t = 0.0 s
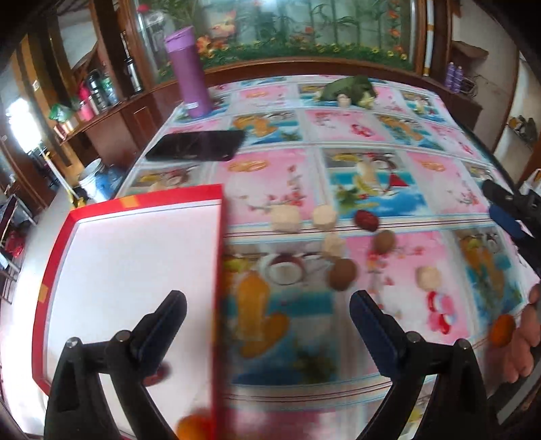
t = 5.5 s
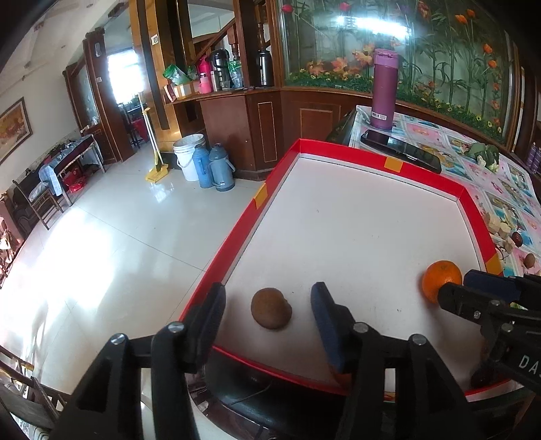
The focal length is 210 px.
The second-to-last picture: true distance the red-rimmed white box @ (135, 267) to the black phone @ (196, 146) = 20.8 cm
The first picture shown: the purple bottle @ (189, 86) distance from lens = 33.7 cm
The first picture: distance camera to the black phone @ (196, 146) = 29.4 cm
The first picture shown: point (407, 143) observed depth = 27.4 cm
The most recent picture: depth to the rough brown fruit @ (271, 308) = 11.7 cm
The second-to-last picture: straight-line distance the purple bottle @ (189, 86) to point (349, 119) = 33.3 cm
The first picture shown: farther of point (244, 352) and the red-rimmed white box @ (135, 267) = The red-rimmed white box @ (135, 267)
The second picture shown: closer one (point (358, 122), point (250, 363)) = Point (250, 363)
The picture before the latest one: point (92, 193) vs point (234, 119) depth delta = 94.3 cm
